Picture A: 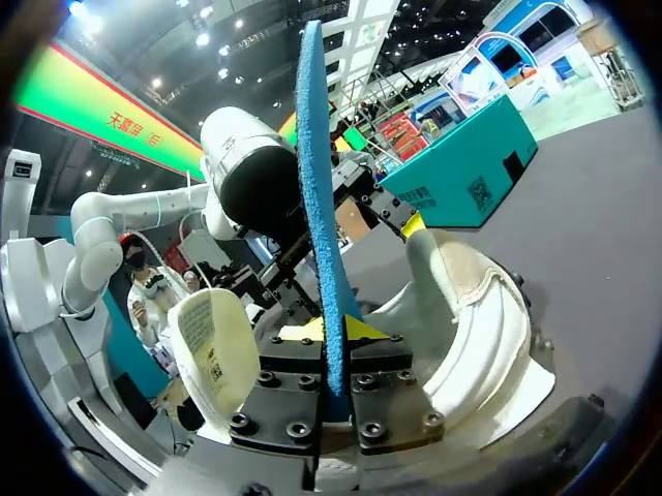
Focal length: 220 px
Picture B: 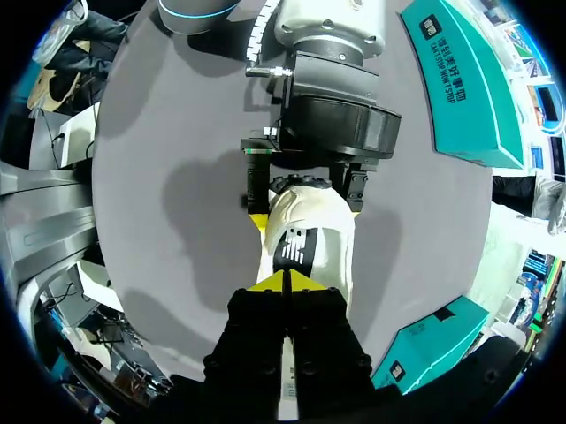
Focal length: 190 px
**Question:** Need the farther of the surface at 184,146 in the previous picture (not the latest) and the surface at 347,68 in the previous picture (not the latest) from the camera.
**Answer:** Probably the surface at 347,68 in the previous picture (not the latest).

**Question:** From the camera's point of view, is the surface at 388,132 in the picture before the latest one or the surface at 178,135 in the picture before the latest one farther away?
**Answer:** The surface at 388,132 in the picture before the latest one, I'd say.

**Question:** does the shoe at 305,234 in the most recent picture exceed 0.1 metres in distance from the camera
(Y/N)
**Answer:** Y

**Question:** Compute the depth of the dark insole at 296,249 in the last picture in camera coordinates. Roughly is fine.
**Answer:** Maybe 0.2 metres.

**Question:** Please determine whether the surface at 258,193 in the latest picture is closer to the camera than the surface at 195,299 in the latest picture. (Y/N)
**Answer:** Y

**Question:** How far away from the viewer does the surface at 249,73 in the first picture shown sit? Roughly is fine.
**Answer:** Somewhere near 4.5 metres.

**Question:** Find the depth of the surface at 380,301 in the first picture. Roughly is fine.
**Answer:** Close to 0.3 metres.

